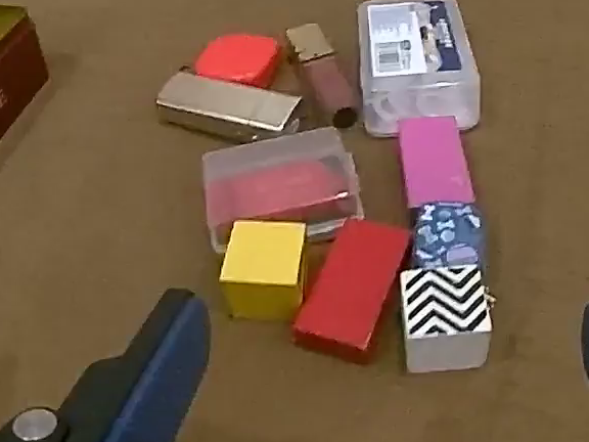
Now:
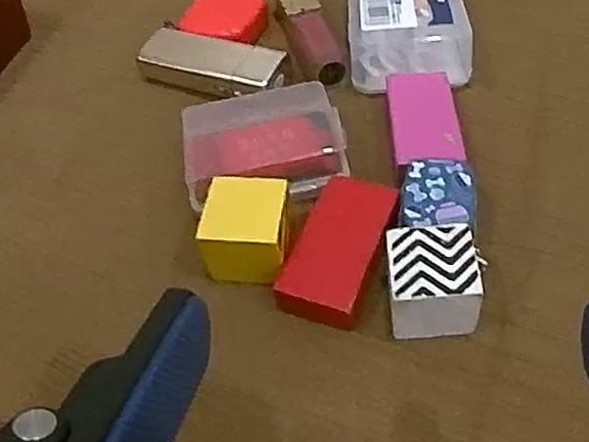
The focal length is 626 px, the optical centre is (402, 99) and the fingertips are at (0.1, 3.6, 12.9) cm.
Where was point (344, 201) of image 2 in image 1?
[359, 241]
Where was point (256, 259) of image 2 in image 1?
[276, 299]
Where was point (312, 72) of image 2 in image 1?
[326, 116]
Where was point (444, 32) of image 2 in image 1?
[452, 78]
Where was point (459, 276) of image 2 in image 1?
[469, 314]
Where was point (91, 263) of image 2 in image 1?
[115, 302]
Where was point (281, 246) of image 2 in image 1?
[300, 286]
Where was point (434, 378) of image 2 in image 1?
[444, 409]
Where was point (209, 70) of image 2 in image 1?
[226, 114]
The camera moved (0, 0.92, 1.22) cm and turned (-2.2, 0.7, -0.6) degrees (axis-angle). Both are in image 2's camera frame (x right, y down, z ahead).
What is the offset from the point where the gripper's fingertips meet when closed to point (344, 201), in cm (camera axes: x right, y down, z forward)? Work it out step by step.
In image 1: (359, 241)
Lens distortion: too large to triangulate
Depth ~ 23.4 cm
Right of the camera = (x - centre x) * depth / focal length = (344 - 402) * 23.4 / 626 = -2.2 cm
Down from the camera = (y - centre y) * depth / focal length = (201 - 99) * 23.4 / 626 = 3.8 cm
From the fingertips = (right, down, depth) - fingertips = (-2.2, 3.8, 23.4) - (0.1, 3.6, 12.9) = (-2.3, 0.2, 10.5) cm
Would the fingertips close on that exact spot? no
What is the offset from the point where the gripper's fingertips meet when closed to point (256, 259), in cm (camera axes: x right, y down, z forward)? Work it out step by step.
In image 1: (276, 299)
Lens distortion: too large to triangulate
Depth ~ 20.9 cm
Right of the camera ~ -5.1 cm
Down from the camera ~ 5.6 cm
From the fingertips = (right, down, depth) - fingertips = (-5.1, 5.6, 20.9) - (0.1, 3.6, 12.9) = (-5.2, 2.0, 8.0) cm
Would the fingertips close on that exact spot? no
